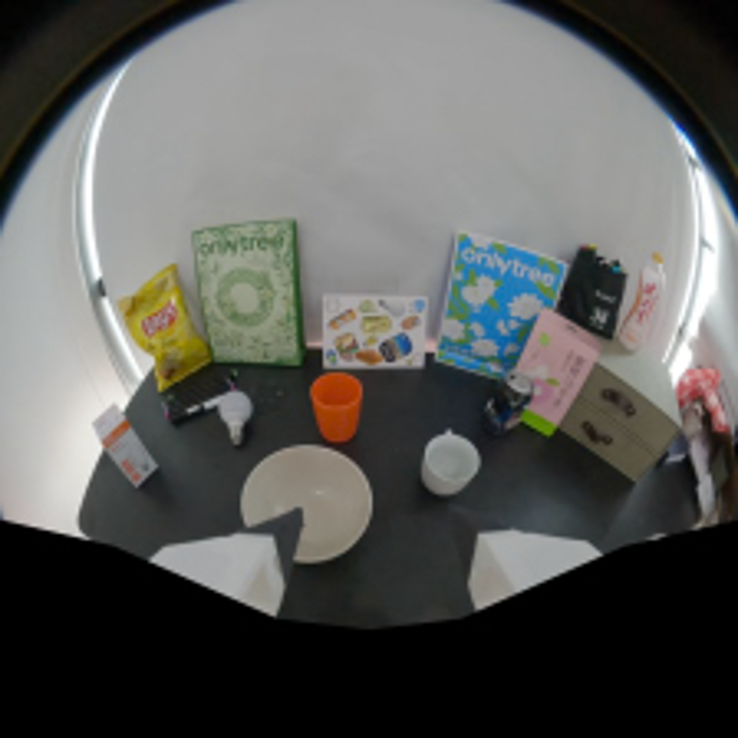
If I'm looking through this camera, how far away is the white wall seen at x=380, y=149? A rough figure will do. About 357 millimetres.
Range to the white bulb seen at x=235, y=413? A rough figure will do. About 412 millimetres.
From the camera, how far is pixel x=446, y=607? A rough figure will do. 247 millimetres from the camera.
